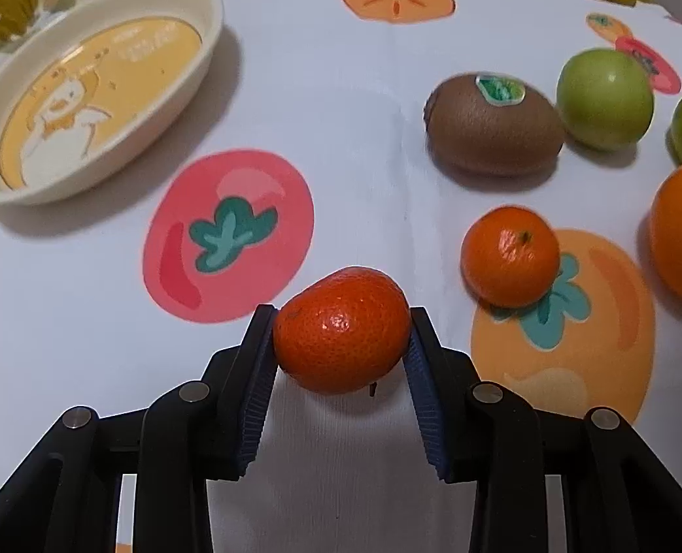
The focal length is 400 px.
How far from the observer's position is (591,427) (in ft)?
0.217

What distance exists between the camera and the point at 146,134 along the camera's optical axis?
0.160 metres

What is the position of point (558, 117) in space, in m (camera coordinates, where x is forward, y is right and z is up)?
(0.147, 0.096, 0.066)

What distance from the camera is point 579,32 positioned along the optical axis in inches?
8.31

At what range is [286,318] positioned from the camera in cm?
10.2

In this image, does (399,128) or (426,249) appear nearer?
(426,249)

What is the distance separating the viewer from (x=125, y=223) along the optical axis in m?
0.170

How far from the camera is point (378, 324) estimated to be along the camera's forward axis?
0.328 ft

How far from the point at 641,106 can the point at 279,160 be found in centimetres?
17.5

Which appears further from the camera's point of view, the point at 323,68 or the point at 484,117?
the point at 323,68

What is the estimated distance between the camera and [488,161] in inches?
5.87

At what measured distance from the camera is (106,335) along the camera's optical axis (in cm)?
15.1

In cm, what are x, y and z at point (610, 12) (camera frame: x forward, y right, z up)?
(22.3, 22.7, 20.8)

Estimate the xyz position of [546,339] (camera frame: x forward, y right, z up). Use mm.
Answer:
(140, 78, -27)

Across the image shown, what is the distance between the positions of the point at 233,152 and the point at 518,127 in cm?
13.0

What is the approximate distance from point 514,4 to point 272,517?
0.334m

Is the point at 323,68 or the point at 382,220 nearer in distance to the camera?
the point at 382,220

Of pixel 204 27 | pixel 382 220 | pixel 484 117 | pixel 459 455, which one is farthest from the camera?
pixel 204 27

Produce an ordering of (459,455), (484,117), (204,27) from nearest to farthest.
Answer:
1. (459,455)
2. (484,117)
3. (204,27)

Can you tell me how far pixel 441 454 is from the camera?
0.244 feet

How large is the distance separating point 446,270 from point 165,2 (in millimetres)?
259

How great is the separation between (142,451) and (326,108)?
6.87 inches

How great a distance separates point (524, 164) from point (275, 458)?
5.83 inches
